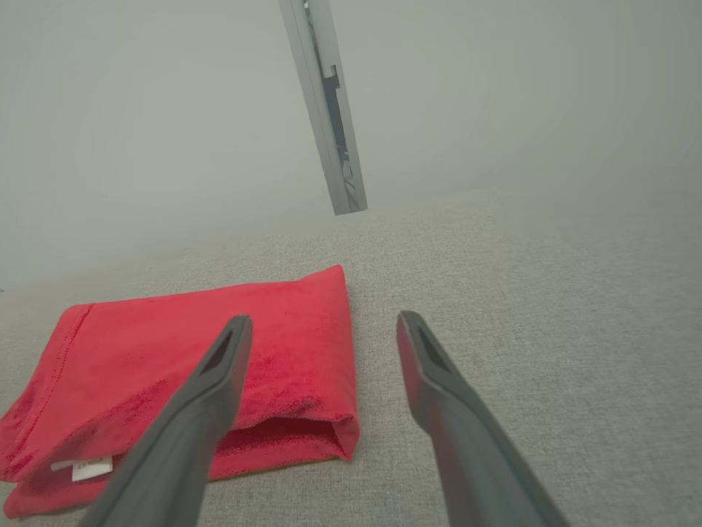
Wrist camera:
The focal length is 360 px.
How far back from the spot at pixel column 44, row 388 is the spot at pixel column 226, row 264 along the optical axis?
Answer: 17.7 centimeters
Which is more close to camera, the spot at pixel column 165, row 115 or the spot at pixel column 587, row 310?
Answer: the spot at pixel column 587, row 310
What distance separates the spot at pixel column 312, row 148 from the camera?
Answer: 68.1 centimeters
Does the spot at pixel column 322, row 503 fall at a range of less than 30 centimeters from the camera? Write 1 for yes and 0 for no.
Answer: 1
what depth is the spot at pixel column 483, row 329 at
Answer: 21.5 centimeters
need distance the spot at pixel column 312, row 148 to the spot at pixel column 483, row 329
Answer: 55.0 centimeters
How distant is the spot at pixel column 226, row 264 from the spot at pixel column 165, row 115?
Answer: 44.4 centimeters
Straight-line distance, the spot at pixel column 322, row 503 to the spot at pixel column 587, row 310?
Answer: 17.9 centimeters
